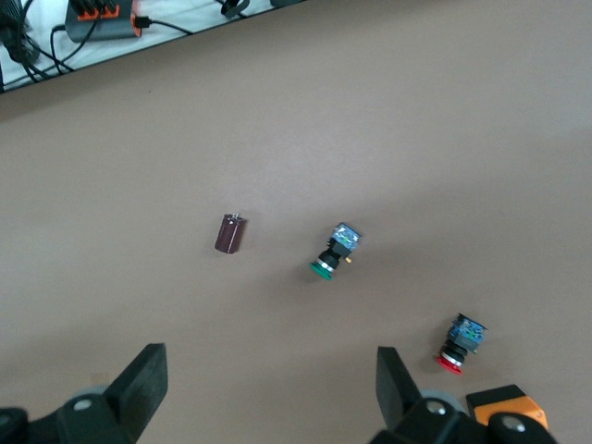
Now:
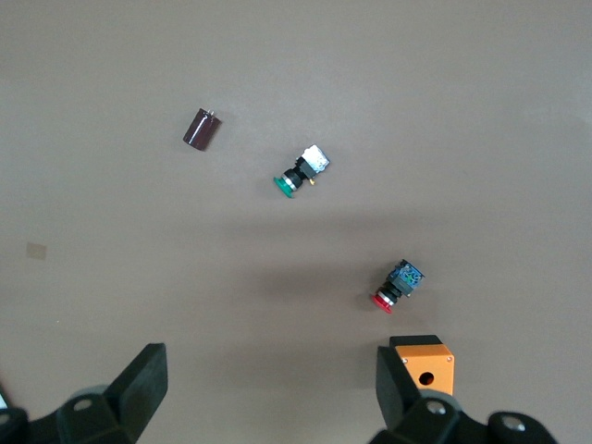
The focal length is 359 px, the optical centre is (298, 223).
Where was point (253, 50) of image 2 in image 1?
[262, 147]
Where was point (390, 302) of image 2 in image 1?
[457, 363]
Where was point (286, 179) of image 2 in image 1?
[322, 264]
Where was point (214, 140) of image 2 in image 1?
[243, 239]
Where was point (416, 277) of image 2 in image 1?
[478, 330]
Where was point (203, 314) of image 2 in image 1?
[270, 410]
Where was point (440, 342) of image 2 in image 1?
[523, 393]
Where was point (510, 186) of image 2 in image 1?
[553, 215]
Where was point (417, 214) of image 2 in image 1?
[462, 265]
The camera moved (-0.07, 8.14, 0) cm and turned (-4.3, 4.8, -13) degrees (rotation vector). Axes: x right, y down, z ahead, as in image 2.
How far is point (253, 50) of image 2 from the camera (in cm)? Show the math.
In image 1: (262, 147)
Lens distortion: small
Without the rotation = (262, 147) rotated by (4.3, -4.8, 13) degrees = (252, 108)
Disparity in y = 108 - 50 = 58 px
Pixels from centre = 108 - 223 = -115 px
Depth = (focal length · move down - pixels from centre · move ahead) / disparity = (359 · 8.14 - (-115) · 0) / 58 = (2922.26 - 0) / 58 = 2922.26 / 58 = 50.4 cm
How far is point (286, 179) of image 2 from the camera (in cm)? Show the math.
In image 1: (322, 264)
Lens distortion: small
Without the rotation = (322, 264) rotated by (4.3, -4.8, 13) degrees = (285, 238)
Disparity in y = 238 - 179 = 59 px
Pixels from centre = 238 - 223 = 15 px
Depth = (focal length · move down - pixels from centre · move ahead) / disparity = (359 · 8.14 - 15 · 0) / 59 = (2922.26 - 0) / 59 = 2922.26 / 59 = 49.5 cm
